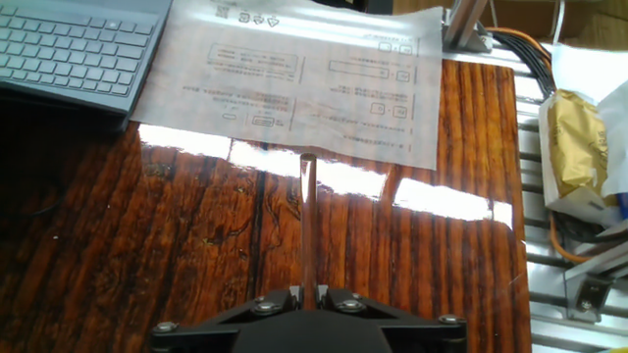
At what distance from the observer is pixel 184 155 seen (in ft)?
1.581

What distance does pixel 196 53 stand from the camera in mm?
545

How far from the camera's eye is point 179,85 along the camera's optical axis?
52.2 centimetres

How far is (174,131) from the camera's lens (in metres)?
0.495

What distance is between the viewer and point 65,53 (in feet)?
1.692

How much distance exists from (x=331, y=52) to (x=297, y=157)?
15.5cm

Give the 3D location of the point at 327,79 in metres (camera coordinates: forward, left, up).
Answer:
(0.535, -0.012, 0.112)

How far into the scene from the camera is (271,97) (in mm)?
520

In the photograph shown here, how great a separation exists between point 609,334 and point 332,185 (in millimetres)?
298

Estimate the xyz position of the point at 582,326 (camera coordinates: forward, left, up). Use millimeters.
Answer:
(418, -249, -144)

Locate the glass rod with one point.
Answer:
[308,230]

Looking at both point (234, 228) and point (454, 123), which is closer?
point (234, 228)

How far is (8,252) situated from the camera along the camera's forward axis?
1.402 ft

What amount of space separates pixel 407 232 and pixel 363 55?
0.234 metres

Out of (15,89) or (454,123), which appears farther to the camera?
(454,123)

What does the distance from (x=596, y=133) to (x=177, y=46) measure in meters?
0.479

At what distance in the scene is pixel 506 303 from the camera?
424mm

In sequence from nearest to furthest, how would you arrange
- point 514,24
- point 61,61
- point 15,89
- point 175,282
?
point 15,89
point 175,282
point 61,61
point 514,24
